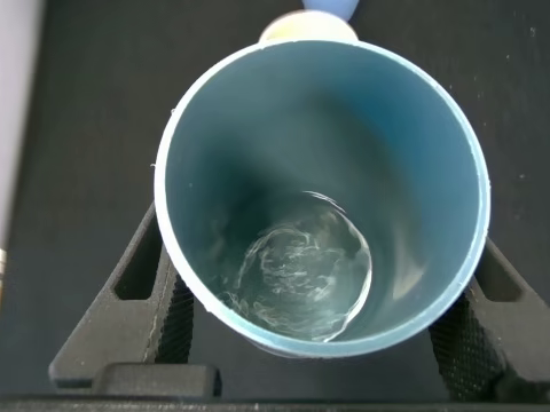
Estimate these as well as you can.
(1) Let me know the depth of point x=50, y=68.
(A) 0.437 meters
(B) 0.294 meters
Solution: A
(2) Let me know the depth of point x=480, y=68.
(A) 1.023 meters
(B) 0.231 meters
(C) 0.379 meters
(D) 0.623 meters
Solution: C
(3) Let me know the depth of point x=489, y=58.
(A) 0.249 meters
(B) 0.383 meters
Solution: B
